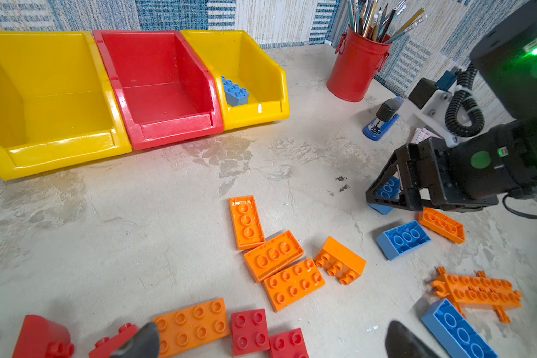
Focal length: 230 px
Question: If the orange brick at pixel (295,282) is going to bump into the orange lego at pixel (196,325) by moving sideways, it has to move which way in the picture, left or right? Return JSON.
Answer: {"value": "left"}

Question: Splitting the picture with one vertical line so the orange lego at pixel (196,325) and the orange brick at pixel (295,282) land on different sides, which side gets the orange lego at pixel (196,325): right or left? Return JSON.
Answer: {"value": "left"}

